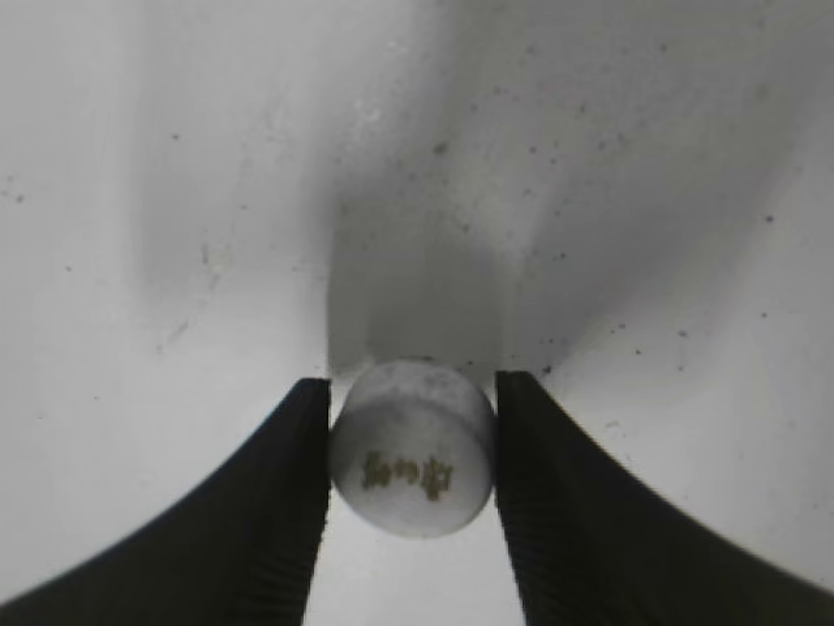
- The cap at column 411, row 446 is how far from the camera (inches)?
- Roughly 4.1 in.
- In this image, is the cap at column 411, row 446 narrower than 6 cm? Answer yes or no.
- Yes
